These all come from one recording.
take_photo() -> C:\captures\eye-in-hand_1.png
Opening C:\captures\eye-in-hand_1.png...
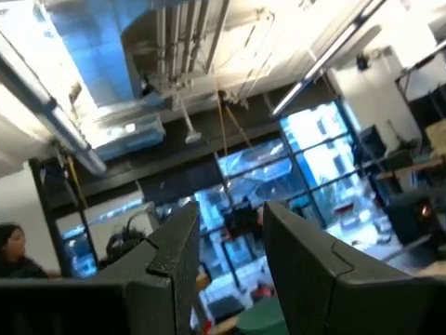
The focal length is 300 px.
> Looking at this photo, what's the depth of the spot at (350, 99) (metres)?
4.56m from the camera.
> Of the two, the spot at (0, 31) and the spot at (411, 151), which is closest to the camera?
The spot at (0, 31).
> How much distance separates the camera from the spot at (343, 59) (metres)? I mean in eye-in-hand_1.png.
That's 4.56m.
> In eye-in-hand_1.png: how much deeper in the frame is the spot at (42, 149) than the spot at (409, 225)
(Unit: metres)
I'd say 0.61m.
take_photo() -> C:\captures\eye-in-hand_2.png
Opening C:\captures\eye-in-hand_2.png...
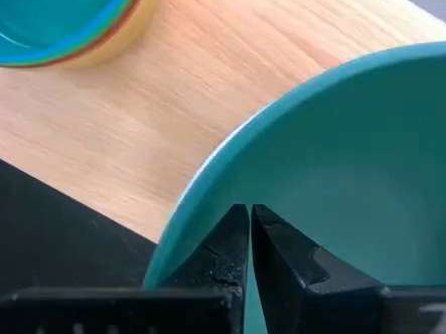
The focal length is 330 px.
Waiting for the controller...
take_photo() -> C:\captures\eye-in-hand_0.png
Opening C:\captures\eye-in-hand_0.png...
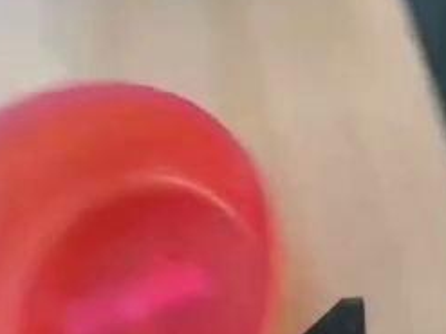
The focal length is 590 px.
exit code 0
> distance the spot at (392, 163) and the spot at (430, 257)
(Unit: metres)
Best guess: 0.04m.
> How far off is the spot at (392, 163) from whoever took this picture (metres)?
Somewhere near 0.20m.
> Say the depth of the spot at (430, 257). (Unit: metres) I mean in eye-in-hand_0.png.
Somewhere near 0.18m.
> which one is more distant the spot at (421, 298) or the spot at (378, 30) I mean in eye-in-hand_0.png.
Looks like the spot at (378, 30).
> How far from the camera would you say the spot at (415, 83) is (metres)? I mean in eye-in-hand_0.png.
0.21m, roughly.
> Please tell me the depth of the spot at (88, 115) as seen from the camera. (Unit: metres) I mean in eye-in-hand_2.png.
Roughly 0.20m.
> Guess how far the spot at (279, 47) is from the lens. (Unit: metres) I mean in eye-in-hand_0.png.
Roughly 0.24m.
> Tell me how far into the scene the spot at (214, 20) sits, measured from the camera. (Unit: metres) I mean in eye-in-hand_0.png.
Maybe 0.26m.
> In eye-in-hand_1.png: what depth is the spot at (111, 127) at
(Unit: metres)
3.92m, roughly.
